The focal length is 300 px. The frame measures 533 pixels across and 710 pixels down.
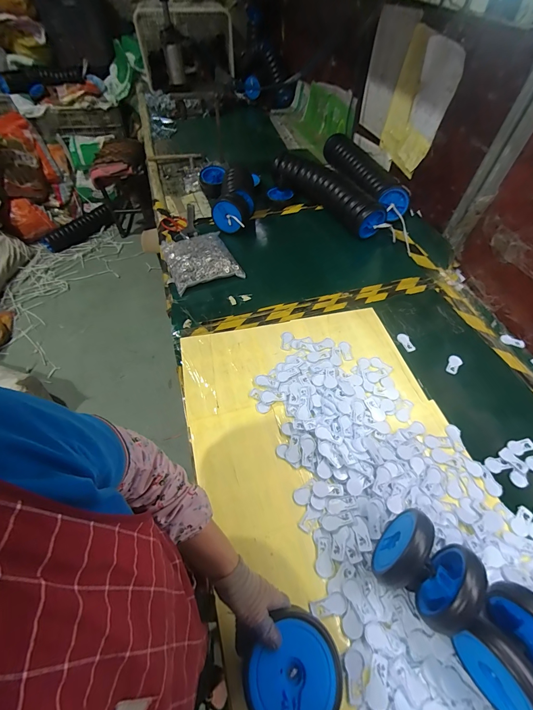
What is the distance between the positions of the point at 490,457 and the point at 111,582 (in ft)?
2.609

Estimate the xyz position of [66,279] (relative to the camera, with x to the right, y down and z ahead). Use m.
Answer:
(-1.372, -0.515, 2.071)

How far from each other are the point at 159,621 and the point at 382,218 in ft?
4.172

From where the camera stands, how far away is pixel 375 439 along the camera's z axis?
70.8 cm

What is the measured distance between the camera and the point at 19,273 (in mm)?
2028

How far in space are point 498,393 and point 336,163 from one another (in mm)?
1361

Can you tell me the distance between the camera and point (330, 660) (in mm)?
421

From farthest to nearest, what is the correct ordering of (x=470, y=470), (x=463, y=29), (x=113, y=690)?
(x=463, y=29), (x=470, y=470), (x=113, y=690)

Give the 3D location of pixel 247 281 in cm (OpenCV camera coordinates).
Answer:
(-6.5, -25.8, 105.2)

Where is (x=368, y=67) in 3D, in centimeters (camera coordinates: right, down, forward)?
(43.2, -121.7, 127.8)

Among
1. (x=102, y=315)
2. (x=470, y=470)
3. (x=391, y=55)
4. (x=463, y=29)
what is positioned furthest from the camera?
(x=102, y=315)

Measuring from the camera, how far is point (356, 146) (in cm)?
147.2

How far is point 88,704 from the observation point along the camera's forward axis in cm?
20.1

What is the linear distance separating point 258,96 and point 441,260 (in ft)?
5.620

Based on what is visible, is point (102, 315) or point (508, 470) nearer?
point (508, 470)

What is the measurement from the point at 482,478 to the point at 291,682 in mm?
552

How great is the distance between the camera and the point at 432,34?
3.072 feet

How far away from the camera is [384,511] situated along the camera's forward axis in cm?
61.1

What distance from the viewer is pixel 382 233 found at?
4.014 ft

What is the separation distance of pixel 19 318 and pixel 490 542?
234.2 centimetres

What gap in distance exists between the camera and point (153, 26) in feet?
6.349

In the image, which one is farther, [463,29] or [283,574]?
[463,29]

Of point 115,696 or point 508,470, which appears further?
point 508,470
